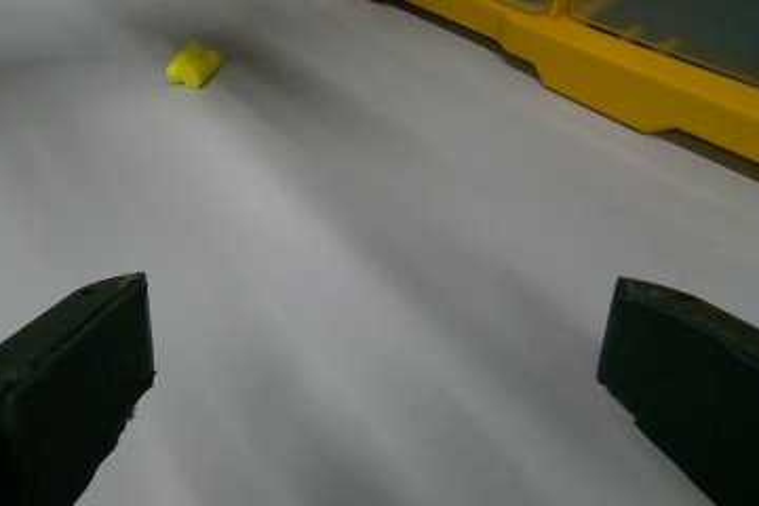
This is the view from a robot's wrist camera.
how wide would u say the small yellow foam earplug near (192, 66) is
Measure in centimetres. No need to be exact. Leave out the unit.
3
